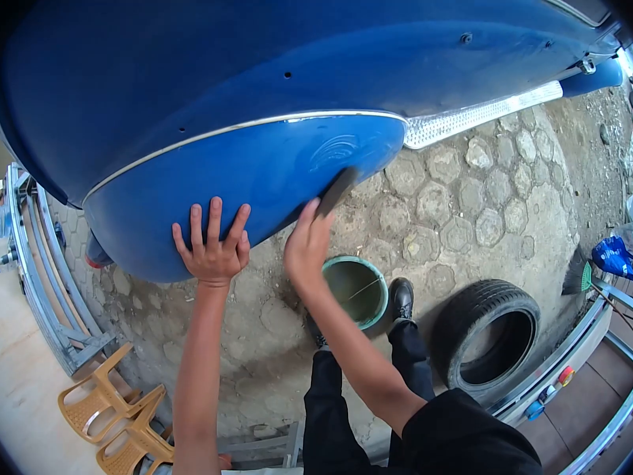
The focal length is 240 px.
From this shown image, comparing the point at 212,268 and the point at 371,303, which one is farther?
the point at 371,303

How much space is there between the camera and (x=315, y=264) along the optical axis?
34.1cm

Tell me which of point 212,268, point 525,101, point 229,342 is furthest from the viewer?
point 229,342

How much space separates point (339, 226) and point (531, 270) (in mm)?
1164

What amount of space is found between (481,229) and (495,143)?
44.7cm

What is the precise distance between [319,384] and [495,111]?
1.277 metres

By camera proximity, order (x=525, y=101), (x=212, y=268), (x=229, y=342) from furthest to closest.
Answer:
(x=229, y=342)
(x=525, y=101)
(x=212, y=268)

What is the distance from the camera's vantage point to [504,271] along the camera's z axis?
100.2 centimetres

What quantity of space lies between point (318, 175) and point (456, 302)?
101.0cm

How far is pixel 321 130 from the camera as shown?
291 millimetres

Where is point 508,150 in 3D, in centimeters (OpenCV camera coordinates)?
(98.0, -46.3, 89.6)

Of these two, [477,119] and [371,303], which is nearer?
[477,119]

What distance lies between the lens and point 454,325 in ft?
2.983

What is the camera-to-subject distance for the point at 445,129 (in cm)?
72.7

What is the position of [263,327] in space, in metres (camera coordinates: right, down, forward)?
(-0.269, 0.449, 1.146)

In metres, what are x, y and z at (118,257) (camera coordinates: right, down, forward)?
(-0.408, 0.037, 0.374)

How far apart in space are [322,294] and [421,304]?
3.017 ft

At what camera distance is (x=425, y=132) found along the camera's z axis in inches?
28.78

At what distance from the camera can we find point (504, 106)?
686mm

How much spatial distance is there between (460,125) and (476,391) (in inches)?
48.56

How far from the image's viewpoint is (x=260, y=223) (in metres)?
0.345

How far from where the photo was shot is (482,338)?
110.0 cm
